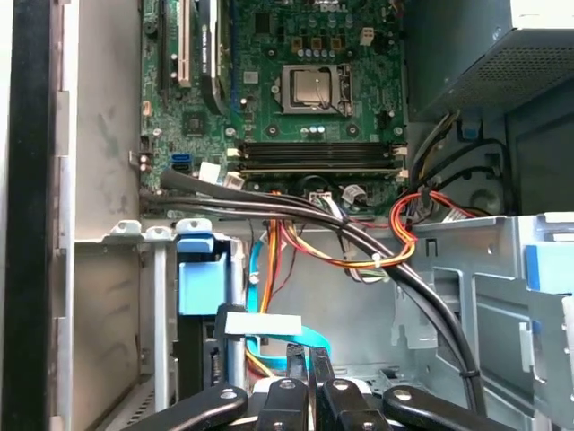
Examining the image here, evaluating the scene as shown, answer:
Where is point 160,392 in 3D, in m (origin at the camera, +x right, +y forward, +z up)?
(-0.066, 0.182, -0.089)

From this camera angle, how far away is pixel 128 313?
0.993 feet

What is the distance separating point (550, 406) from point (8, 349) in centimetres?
25.6

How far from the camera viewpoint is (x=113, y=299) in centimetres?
27.7

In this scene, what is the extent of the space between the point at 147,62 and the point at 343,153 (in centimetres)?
20.5

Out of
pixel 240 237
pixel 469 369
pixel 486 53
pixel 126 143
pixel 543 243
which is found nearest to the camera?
pixel 543 243

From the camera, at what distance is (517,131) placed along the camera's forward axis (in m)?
0.338

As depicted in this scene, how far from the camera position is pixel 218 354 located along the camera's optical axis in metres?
0.188

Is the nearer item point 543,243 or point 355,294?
point 543,243

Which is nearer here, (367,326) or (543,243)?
(543,243)

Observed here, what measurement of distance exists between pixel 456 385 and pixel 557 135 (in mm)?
221

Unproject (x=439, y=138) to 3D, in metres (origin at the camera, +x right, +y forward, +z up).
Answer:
(0.141, 0.327, 0.075)

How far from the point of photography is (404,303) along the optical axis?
0.289 meters

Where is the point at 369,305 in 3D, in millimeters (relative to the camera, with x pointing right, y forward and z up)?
(80, 349, -84)

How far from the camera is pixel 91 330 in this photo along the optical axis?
0.239m

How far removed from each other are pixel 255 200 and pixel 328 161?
0.103m

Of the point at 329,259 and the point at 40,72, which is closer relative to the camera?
the point at 40,72

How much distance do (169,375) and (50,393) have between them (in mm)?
53

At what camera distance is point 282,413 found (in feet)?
0.302

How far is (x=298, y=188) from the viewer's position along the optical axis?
306 millimetres

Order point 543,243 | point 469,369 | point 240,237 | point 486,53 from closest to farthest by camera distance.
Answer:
1. point 543,243
2. point 469,369
3. point 486,53
4. point 240,237

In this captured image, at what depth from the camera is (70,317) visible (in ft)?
0.558

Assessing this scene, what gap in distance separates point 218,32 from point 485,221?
229 millimetres
